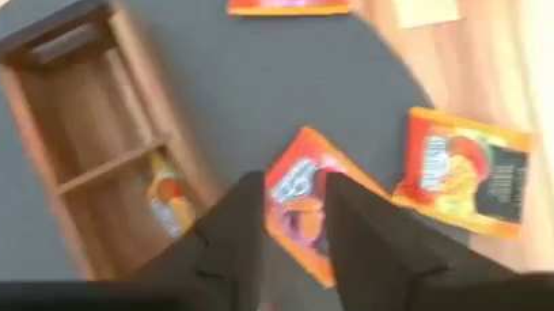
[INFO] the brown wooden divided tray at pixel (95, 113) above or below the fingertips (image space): Above.
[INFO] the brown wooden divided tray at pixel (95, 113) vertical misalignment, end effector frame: Down 4.1 centimetres.
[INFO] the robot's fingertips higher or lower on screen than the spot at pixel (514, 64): Lower.
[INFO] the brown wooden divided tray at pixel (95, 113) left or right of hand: Left.
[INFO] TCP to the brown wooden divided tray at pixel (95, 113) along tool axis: 16.6 centimetres.
